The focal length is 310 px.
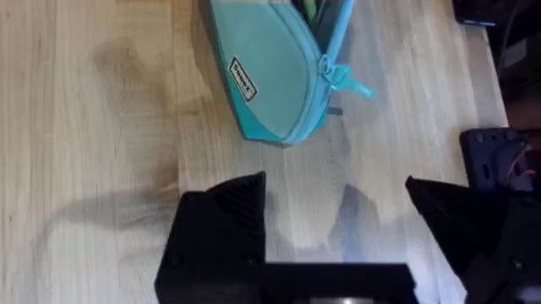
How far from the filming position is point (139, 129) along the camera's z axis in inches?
9.99

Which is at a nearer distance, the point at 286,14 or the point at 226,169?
the point at 286,14

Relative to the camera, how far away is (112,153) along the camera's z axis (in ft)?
0.808

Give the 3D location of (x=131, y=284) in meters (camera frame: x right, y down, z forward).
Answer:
(-0.105, 0.099, 0.236)

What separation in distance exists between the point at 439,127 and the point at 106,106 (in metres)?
0.322

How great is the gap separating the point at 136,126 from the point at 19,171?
0.292 feet

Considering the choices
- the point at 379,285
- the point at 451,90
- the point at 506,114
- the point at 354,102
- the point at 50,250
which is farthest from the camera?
the point at 506,114

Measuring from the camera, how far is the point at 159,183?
25.1 centimetres

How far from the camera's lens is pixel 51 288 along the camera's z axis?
0.736 feet

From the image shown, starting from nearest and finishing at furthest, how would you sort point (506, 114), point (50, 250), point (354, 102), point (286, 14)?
point (286, 14) < point (50, 250) < point (354, 102) < point (506, 114)

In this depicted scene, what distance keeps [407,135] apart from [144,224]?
26.2cm

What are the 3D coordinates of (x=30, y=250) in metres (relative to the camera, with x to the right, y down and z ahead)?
(-0.174, 0.070, 0.225)

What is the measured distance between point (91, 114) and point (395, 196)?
281 mm

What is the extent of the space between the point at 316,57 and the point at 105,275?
22.1 cm

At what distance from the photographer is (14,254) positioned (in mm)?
222

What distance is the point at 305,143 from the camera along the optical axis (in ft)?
0.942

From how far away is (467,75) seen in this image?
34.4 cm

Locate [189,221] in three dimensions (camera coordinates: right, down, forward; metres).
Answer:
(-0.035, 0.029, 0.136)

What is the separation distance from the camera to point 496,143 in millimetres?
329

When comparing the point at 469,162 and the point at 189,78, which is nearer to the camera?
the point at 189,78

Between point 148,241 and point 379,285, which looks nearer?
point 379,285

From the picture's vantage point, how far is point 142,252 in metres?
0.241

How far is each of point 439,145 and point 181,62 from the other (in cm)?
27.0
